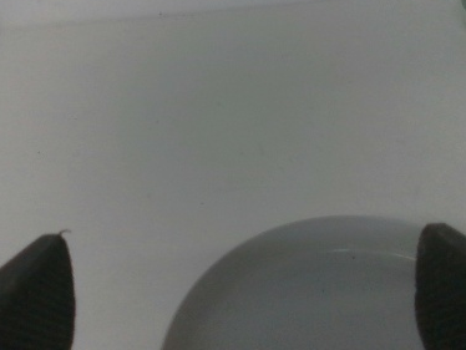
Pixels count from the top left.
Operator: Which way should I jog the tool to line it up with the grey bowl at x=308, y=288, left or right? Tell me briefly.
Robot: right
Operator: Would the gripper still be short of the grey bowl at x=308, y=288 after advancing 11 centimeters in the direction it points? Yes or no?
Robot: yes
Operator: Need the vertical delta between the gripper's pointing axis and the grey bowl at x=308, y=288 in end-effector coordinates. Use centimetres. Tell me briefly.
Robot: Estimate: 11.7 centimeters down.
